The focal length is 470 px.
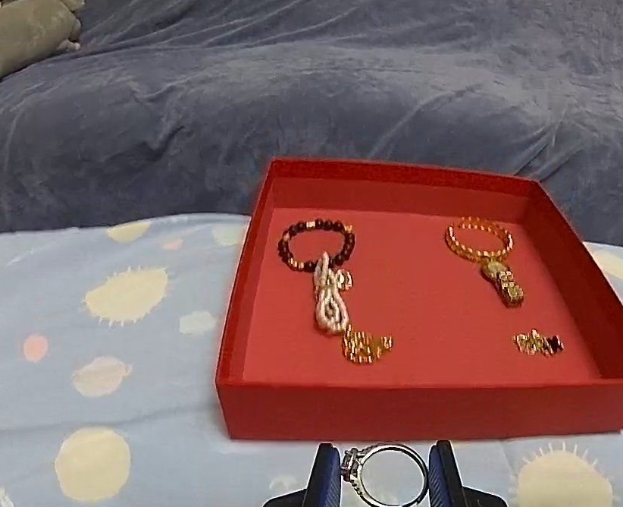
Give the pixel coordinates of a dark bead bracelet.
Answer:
(320, 244)

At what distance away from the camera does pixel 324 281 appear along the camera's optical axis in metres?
0.317

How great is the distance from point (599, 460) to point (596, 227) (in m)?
0.725

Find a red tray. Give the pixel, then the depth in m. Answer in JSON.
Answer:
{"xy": [432, 414], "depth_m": 0.212}

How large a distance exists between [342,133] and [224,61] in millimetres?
307

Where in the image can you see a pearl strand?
(331, 300)

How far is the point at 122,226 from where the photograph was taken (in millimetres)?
378

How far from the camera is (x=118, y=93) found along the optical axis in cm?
76.6

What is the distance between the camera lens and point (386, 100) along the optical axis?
2.508 feet

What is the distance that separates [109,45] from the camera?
101.2 centimetres

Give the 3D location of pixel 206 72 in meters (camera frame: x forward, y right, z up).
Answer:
(0.818, -0.201, 0.339)

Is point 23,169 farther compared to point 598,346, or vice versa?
point 23,169

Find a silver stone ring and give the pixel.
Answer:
[390,477]

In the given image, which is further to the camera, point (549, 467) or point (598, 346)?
point (598, 346)

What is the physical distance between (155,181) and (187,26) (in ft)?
1.642

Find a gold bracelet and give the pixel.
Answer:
(481, 240)

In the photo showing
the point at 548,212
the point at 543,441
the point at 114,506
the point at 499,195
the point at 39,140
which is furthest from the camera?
the point at 39,140

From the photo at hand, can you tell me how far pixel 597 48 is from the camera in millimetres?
1026

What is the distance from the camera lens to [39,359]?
0.874 ft

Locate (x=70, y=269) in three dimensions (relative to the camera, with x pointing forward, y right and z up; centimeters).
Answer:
(34.0, -19.2, -0.4)

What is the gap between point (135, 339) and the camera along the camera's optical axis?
11.18 inches

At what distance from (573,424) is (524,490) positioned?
0.163 ft

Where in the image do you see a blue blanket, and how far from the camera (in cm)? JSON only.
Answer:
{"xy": [349, 61], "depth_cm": 86.0}
